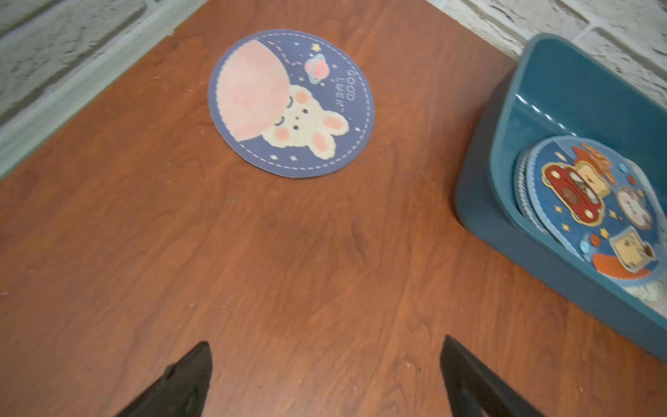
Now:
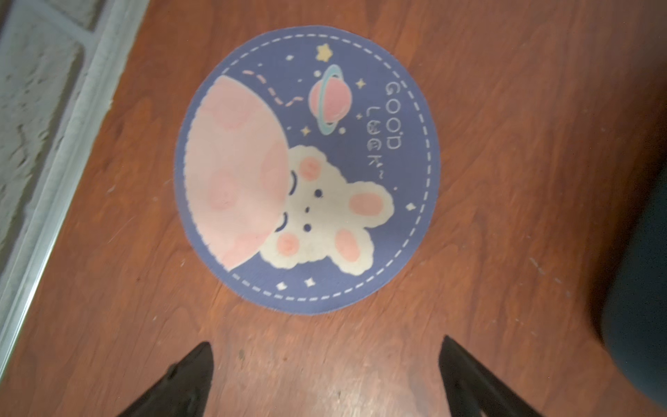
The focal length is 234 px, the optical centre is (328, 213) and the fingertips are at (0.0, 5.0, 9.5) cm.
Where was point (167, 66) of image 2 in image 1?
[219, 26]
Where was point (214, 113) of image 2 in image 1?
[246, 55]
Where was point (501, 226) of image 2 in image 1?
[405, 151]
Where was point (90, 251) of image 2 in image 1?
[124, 110]
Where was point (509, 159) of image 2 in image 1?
[408, 120]
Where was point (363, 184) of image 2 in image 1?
[332, 112]
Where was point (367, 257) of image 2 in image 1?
[331, 151]
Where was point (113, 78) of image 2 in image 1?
[178, 19]
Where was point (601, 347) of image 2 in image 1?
[458, 222]
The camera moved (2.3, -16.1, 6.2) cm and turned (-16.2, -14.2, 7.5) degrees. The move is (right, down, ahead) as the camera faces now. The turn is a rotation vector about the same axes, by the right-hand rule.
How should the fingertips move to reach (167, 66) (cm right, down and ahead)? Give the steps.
Match in image 1: (219, 26)
Lens distortion: small, but non-square pixels can throw off triangulation
Depth ≈ 17.1 cm
Right of the camera ≈ -11.8 cm
Down from the camera ≈ -10.0 cm
From the fingertips = (right, down, depth) - fingertips = (-11.8, -10.0, 17.1) - (0.0, 5.0, 9.5) = (-11.8, -15.0, 7.6) cm
Between the fingers? no
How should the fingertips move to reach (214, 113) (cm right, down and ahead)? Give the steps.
Match in image 1: (246, 55)
Lens distortion: small, but non-square pixels can throw off triangulation
Depth ≈ 16.4 cm
Right of the camera ≈ -8.0 cm
Down from the camera ≈ -6.6 cm
From the fingertips = (right, down, depth) - fingertips = (-8.0, -6.6, 16.4) - (0.0, 5.0, 9.5) = (-8.0, -11.6, 6.9) cm
Between the fingers? no
